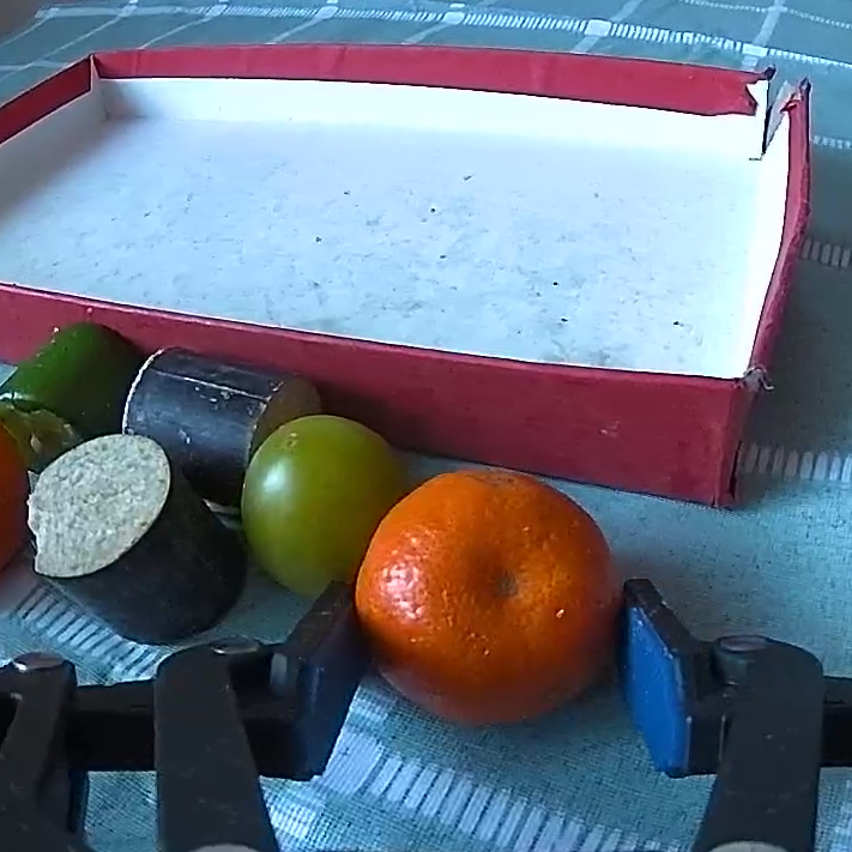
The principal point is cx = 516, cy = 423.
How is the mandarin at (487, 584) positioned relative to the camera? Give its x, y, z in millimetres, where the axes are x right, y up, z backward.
(0, -27, -123)

